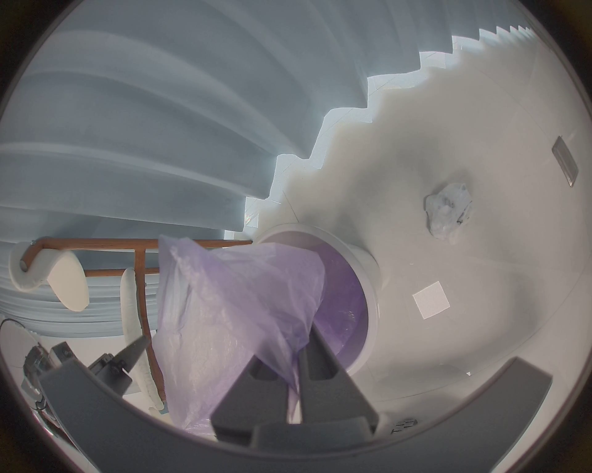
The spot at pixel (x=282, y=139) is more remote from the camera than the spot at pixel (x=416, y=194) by 0.056 m.
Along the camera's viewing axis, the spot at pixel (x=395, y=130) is 0.315 m out.
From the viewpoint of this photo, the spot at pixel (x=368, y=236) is 0.360 m away.
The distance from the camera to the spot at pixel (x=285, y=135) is 0.337 m.
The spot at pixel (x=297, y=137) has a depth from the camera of 0.365 m.
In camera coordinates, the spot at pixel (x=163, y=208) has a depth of 0.368 m.
